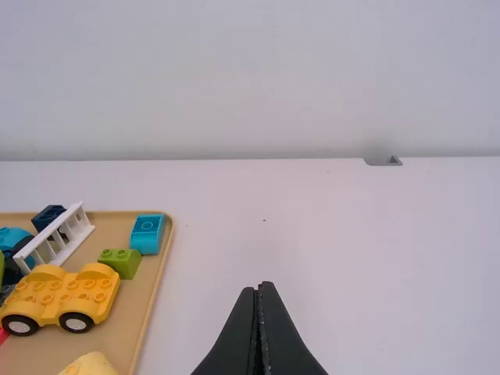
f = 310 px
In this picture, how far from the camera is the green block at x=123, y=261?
approximately 0.32 m
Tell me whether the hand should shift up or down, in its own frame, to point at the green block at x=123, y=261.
down
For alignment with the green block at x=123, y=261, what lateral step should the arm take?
left 0.14 m
